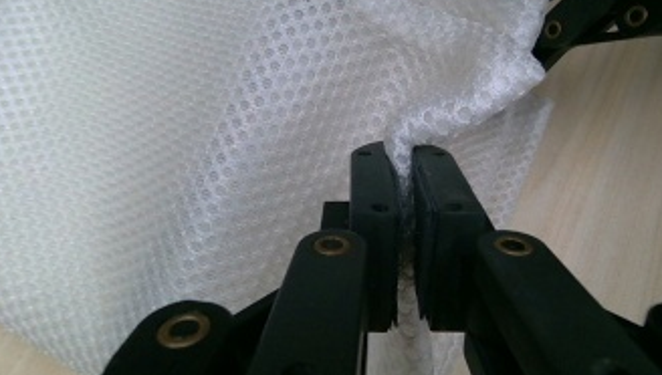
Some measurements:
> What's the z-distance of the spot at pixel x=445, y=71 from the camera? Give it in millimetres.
Roughly 109 millimetres.
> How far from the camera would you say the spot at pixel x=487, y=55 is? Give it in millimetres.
Roughly 101 millimetres.
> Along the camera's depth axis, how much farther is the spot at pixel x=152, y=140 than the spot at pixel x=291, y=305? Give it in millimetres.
Roughly 82 millimetres.
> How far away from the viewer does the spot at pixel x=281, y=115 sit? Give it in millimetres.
Roughly 121 millimetres.
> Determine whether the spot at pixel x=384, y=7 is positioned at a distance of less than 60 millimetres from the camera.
Nope.
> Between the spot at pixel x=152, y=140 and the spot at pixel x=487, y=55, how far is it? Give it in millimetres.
Roughly 105 millimetres.
